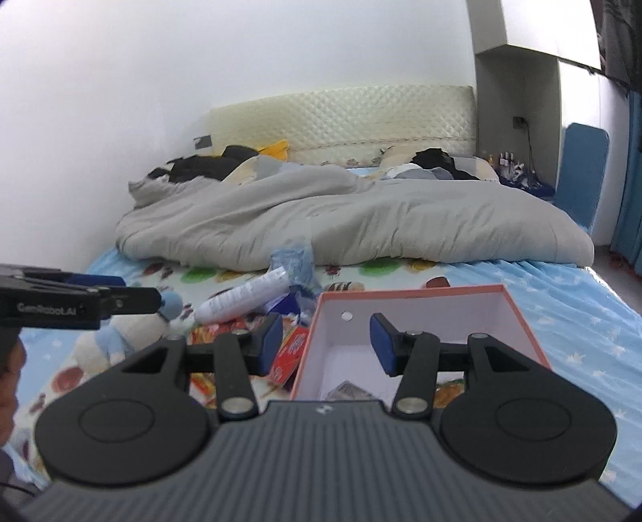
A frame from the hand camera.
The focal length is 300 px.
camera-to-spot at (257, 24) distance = 1.61 m.
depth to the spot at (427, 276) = 0.68 m.
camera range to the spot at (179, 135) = 2.04 m.
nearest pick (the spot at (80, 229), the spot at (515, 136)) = The spot at (80, 229).
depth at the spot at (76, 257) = 1.20 m.
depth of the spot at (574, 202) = 1.19 m.
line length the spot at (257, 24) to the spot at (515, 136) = 1.95 m.
